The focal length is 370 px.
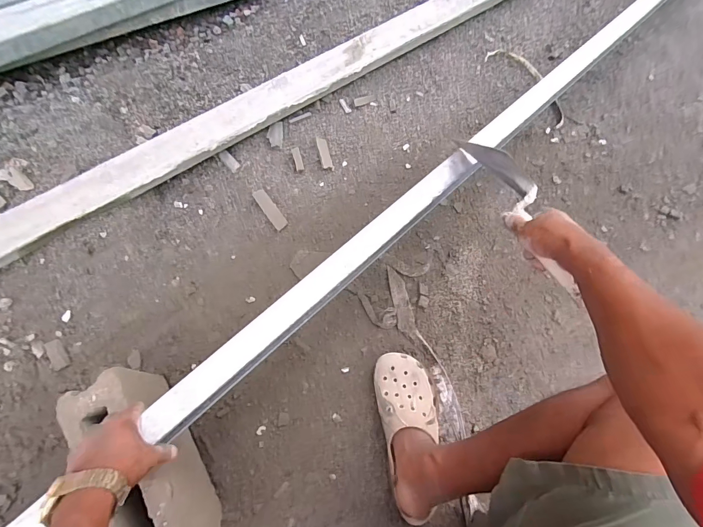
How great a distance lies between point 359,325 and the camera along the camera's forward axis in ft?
2.569

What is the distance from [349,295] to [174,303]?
0.372 metres

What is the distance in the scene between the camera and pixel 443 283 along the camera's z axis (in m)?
0.828

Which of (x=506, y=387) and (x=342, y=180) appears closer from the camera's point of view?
(x=506, y=387)

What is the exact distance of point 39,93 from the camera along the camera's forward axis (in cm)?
84.8

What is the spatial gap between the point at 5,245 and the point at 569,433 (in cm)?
102.0

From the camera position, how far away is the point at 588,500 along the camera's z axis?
1.247ft

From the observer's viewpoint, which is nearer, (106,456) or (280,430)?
(106,456)

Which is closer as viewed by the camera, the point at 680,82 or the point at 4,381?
the point at 4,381

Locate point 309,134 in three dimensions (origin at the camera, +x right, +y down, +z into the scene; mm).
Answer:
(-106, -327, 931)

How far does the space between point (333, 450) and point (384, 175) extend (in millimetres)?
625

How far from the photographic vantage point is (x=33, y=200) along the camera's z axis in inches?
29.32

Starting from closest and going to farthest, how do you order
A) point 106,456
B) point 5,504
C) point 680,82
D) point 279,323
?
point 106,456 < point 279,323 < point 5,504 < point 680,82

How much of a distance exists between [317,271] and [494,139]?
1.440ft

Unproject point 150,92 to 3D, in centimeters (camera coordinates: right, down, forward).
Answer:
(-49.0, -41.6, 89.7)

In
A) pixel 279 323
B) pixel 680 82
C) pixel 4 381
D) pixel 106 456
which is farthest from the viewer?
pixel 680 82

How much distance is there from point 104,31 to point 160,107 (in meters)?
0.198

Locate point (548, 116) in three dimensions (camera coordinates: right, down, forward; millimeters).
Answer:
(548, -409, 1027)

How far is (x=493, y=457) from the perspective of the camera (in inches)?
20.76

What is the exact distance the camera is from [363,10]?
102.0 cm

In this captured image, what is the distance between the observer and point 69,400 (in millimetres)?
542

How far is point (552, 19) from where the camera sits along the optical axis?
1168 millimetres

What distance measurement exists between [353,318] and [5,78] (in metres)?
0.973
